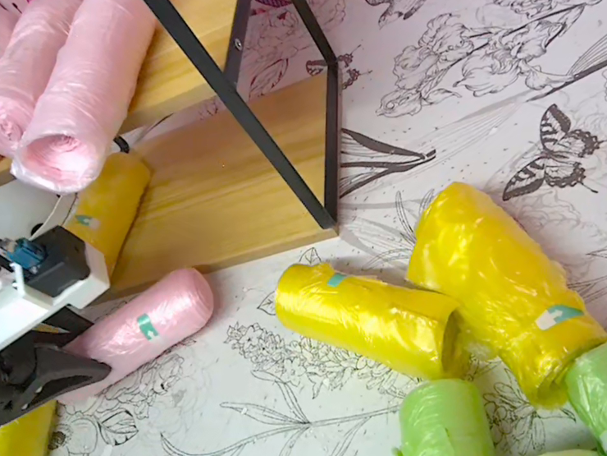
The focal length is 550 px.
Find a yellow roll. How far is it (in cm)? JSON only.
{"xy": [481, 259], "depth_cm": 34.1}
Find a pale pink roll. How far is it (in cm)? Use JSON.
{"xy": [81, 108], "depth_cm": 32.5}
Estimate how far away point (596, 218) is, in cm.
38.3
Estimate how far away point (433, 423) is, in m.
0.31
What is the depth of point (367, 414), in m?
0.38
